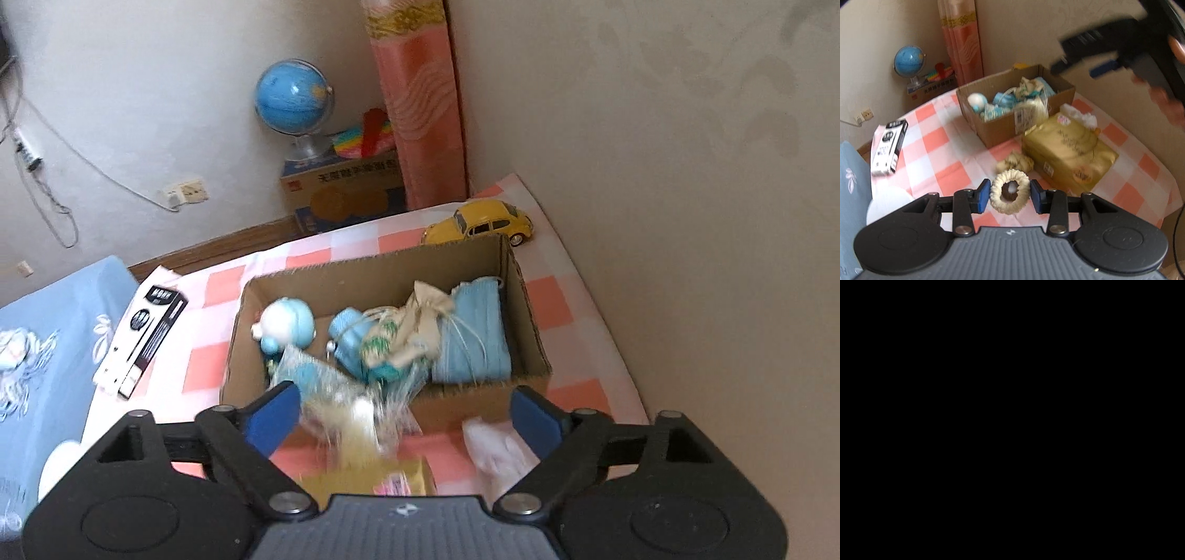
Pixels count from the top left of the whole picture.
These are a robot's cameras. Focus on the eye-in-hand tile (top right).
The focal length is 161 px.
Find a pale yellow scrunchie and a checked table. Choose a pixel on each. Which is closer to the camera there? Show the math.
Pale yellow scrunchie: pixel (1016, 162), depth ≈ 25.4 cm
Checked table: pixel (935, 151), depth ≈ 30.4 cm
Comparison: 25.4 < 30.4
Answer: pale yellow scrunchie
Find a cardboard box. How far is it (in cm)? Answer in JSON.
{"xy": [1004, 129], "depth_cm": 28.1}
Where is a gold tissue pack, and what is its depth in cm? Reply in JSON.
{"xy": [1068, 151], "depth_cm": 21.7}
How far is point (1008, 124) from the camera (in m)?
0.278
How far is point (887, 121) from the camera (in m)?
1.007
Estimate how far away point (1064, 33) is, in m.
0.343
